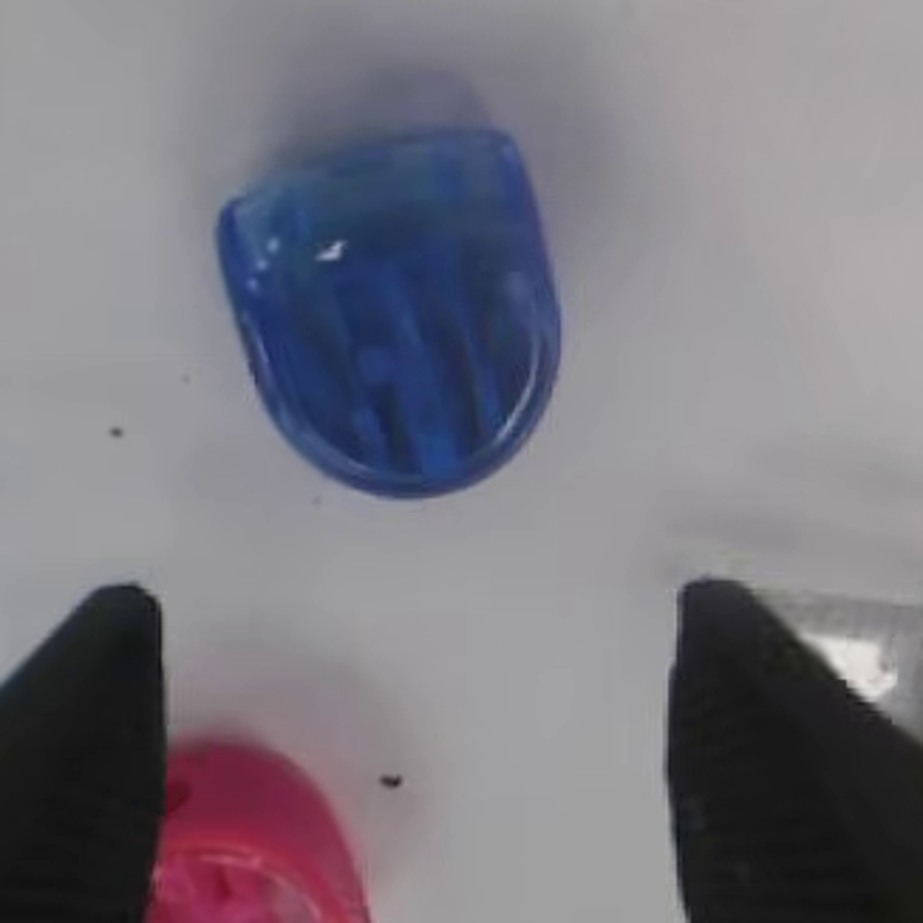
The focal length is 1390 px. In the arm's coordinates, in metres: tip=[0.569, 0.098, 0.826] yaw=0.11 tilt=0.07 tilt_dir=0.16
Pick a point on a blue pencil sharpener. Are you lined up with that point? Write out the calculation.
Blue pencil sharpener: at (389, 284)
Spot straight below the gripper: (390, 459)
Offset right in the picture ≈ 0.000 m
Offset up in the picture ≈ 0.021 m
Picture right, in the arm's axes = (cos(yaw), sin(yaw)) = (cos(0.11), sin(0.11)) = (0.994, 0.110)
Picture up, in the arm's axes = (-sin(yaw), cos(yaw)) = (-0.110, 0.994)
Move = offset right × picture right + offset up × picture up = 0.000 × (0.994, 0.110) + 0.021 × (-0.110, 0.994) = (-0.002, 0.021) m
Target = tip + move = (0.569, 0.098) + (-0.002, 0.021) = (0.567, 0.119) m
Distance to move = √((-0.002)² + 0.021²) = 0.021 m
Lined up (within 0.02 m)? 0.021 ≥ 0.02, so no
